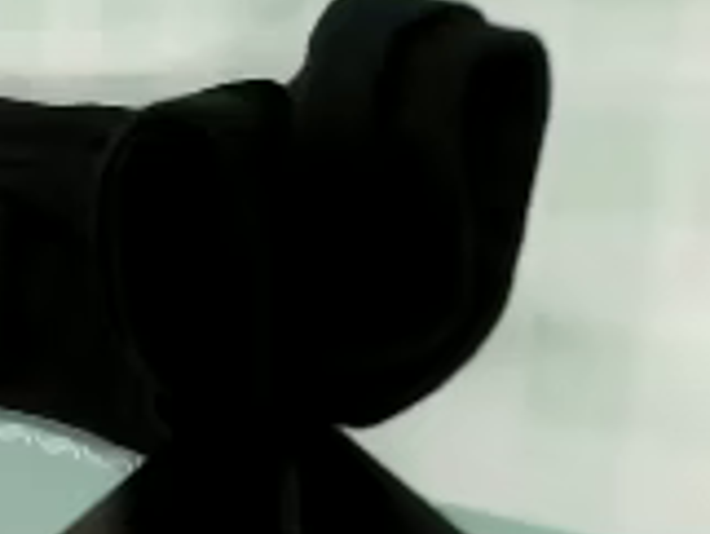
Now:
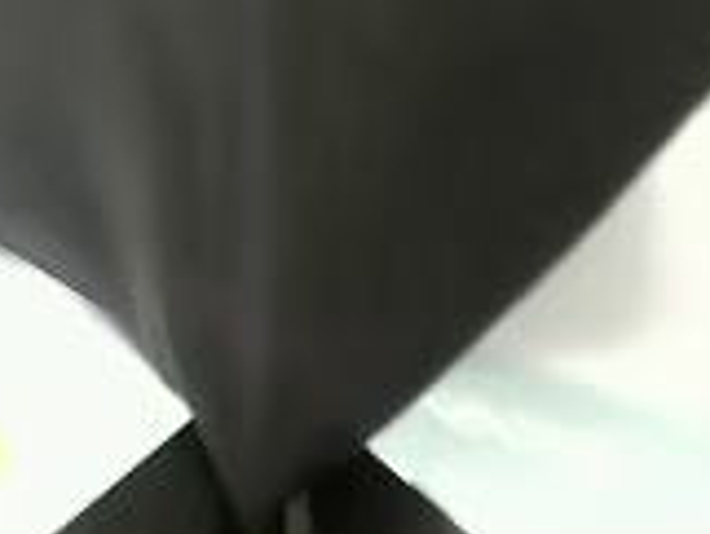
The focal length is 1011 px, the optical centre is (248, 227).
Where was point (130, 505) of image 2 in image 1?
on the gripper
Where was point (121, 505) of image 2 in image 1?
on the gripper
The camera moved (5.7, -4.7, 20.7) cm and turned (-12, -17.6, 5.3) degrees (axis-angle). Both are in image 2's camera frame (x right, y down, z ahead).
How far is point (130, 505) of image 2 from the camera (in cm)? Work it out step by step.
In image 1: it moves with the camera, so can't triangulate
Depth ≈ 14.2 cm
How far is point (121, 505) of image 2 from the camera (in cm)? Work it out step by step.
In image 1: it moves with the camera, so can't triangulate
Depth ≈ 14.2 cm
